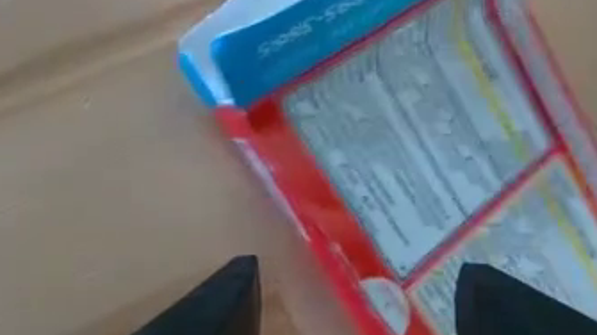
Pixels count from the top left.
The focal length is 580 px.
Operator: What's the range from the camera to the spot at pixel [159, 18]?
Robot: It's roughly 13.7 centimeters from the lens.
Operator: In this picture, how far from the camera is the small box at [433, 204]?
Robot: It's 15.0 centimeters away.
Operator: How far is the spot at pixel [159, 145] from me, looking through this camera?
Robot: 13.8 centimeters.
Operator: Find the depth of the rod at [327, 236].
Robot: This photo doesn't show any rod.
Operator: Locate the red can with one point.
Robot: I can't find the red can in this picture.
